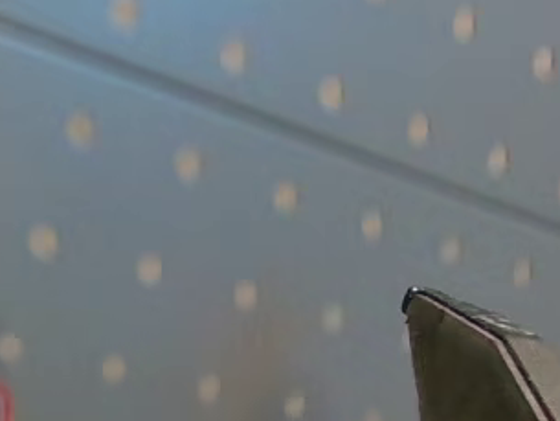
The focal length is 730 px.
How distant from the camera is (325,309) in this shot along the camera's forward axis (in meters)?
0.169

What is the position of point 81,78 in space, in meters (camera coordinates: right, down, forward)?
(-0.039, -0.026, 0.139)

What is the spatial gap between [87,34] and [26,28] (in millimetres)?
12

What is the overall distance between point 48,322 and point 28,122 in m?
0.041

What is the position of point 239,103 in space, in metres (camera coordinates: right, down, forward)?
(-0.009, -0.022, 0.152)

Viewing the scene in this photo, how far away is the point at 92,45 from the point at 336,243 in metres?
0.068

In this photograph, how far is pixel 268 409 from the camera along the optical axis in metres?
0.169

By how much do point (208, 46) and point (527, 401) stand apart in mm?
93

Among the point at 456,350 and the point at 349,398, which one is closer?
the point at 456,350

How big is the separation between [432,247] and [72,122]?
3.45 inches

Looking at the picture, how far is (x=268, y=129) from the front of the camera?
15.5 cm

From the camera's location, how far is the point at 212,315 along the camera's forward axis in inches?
6.24

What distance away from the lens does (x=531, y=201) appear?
0.184m

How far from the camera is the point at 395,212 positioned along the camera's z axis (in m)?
0.170

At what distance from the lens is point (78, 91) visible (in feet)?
0.457

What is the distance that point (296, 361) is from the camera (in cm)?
16.9

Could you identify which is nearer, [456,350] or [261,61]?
[456,350]

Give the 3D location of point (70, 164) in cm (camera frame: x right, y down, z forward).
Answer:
(-4.1, -0.9, 14.0)

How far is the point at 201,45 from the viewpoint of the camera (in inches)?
5.95
